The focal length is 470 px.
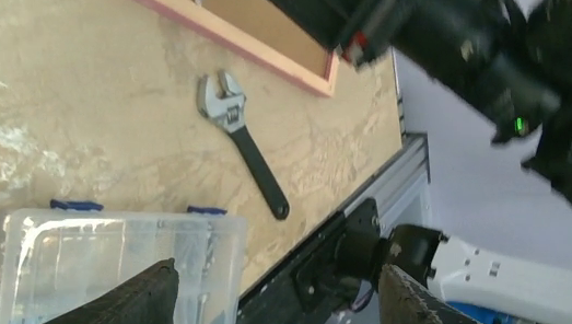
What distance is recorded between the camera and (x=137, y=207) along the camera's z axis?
39.5 cm

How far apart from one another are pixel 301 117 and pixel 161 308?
0.44 meters

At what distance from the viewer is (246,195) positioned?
494 mm

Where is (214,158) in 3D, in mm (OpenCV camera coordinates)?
(-68, -3, 456)

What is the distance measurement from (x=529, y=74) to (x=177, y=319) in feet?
1.03

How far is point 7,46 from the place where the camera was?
0.31 meters

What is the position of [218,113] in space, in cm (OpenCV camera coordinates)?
(-6.2, -4.4, 44.0)

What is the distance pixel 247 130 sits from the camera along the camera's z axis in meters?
0.49

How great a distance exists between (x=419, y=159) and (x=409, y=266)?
1.067 feet

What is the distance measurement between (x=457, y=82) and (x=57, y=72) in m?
0.27

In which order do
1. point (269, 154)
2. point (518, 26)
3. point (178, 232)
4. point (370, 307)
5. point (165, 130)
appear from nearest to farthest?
1. point (518, 26)
2. point (178, 232)
3. point (165, 130)
4. point (269, 154)
5. point (370, 307)

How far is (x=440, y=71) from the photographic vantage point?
295 millimetres

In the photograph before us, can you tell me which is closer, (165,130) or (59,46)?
(59,46)

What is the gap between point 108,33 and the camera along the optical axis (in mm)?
366

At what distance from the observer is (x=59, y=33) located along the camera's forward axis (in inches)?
13.29

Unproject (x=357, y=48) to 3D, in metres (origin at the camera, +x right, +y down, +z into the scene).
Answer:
(0.044, -0.070, 0.296)

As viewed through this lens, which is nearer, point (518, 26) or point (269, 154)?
point (518, 26)

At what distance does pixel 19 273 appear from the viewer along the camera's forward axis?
29.0cm

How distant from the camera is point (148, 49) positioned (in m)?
0.39

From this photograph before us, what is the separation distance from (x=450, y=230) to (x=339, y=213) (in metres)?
0.34

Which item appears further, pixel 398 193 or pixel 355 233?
pixel 398 193

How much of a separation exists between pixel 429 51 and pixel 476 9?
3.5cm

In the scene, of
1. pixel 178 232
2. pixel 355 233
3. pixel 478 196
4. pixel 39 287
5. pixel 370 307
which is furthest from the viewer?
pixel 478 196
